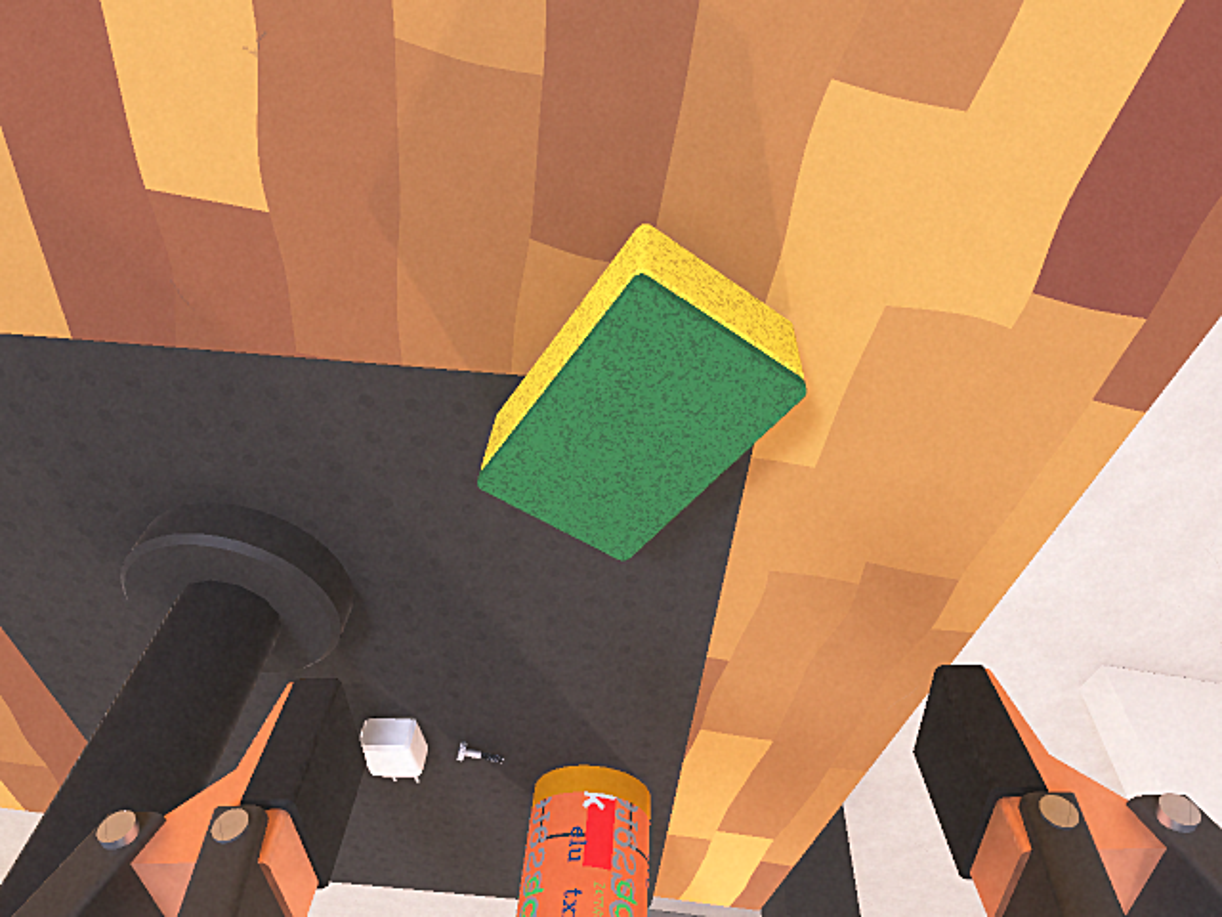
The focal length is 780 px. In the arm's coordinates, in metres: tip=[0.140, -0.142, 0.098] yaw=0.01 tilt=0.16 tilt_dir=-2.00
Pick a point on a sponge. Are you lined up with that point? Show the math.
Sponge: at (642, 398)
Where the gripper would land: (653, 361)
Offset right in the picture ≈ -0.003 m
Offset up in the picture ≈ -0.012 m
Picture right, in the arm's axes = (cos(yaw), sin(yaw)) = (cos(0.01), sin(0.01)) = (1.000, 0.010)
Picture up, in the arm's axes = (-sin(yaw), cos(yaw)) = (-0.010, 1.000)
Move = offset right × picture right + offset up × picture up = -0.003 × (1.000, 0.010) + (-0.012) × (-0.010, 1.000) = (-0.003, -0.012) m
Target = tip + move = (0.140, -0.142) + (-0.003, -0.012) = (0.137, -0.154) m
Length of the move = √((-0.003)² + (-0.012)²) = 0.012 m
Lined up (within 0.02 m)? 0.012 < 0.02, so yes
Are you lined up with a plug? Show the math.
Plug: at (394, 747)
Where the gripper would land: (653, 361)
Offset right in the picture ≈ -0.132 m
Offset up in the picture ≈ -0.245 m
Picture right, in the arm's axes = (cos(yaw), sin(yaw)) = (cos(0.01), sin(0.01)) = (1.000, 0.010)
Picture up, in the arm's axes = (-sin(yaw), cos(yaw)) = (-0.010, 1.000)
Move = offset right × picture right + offset up × picture up = -0.132 × (1.000, 0.010) + (-0.245) × (-0.010, 1.000) = (-0.130, -0.246) m
Target = tip + move = (0.140, -0.142) + (-0.130, -0.246) = (0.010, -0.388) m
Length of the move = √((-0.130)² + (-0.246)²) = 0.278 m
Lined up (within 0.02 m)? 0.278 ≥ 0.02, so no
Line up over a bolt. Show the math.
Bolt: at (476, 753)
Where the gripper would land: (653, 361)
Offset right in the picture ≈ -0.097 m
Offset up in the picture ≈ -0.270 m
Picture right, in the arm's axes = (cos(yaw), sin(yaw)) = (cos(0.01), sin(0.01)) = (1.000, 0.010)
Picture up, in the arm's axes = (-sin(yaw), cos(yaw)) = (-0.010, 1.000)
Move = offset right × picture right + offset up × picture up = -0.097 × (1.000, 0.010) + (-0.270) × (-0.010, 1.000) = (-0.094, -0.271) m
Target = tip + move = (0.140, -0.142) + (-0.094, -0.271) = (0.046, -0.413) m
Length of the move = √((-0.094)² + (-0.271)²) = 0.287 m
Lined up to begin with (within 0.02 m)? 0.287 ≥ 0.02, so no
